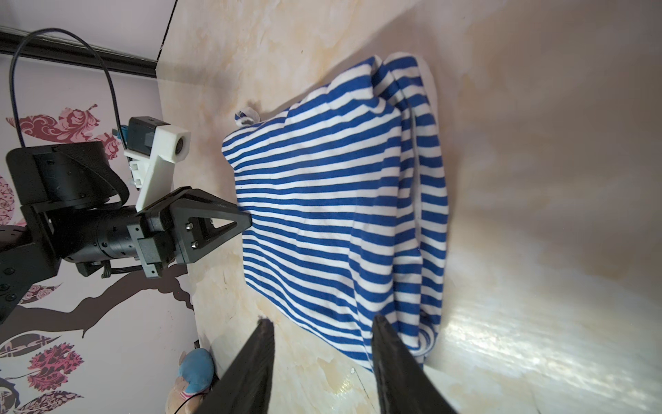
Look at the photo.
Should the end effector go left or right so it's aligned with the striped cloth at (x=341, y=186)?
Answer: The answer is right.
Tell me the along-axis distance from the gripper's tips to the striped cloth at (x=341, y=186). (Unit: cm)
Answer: I'd say 8.2 cm.
